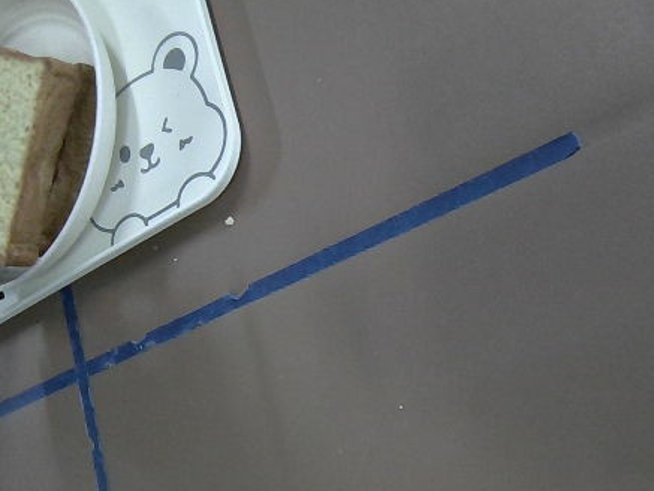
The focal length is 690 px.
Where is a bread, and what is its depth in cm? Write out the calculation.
Position in the image: (8, 102)
Edge pixels: (17, 53), (17, 265)
Apparent span = 265 - 53 = 212 px
Actual span: about 12.1 cm
Distance = focal length * actual span / apparent span = 690 * 12.1 / 212 = 39.4 cm
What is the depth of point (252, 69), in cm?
37.5
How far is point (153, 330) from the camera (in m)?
0.399
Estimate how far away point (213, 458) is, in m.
0.375
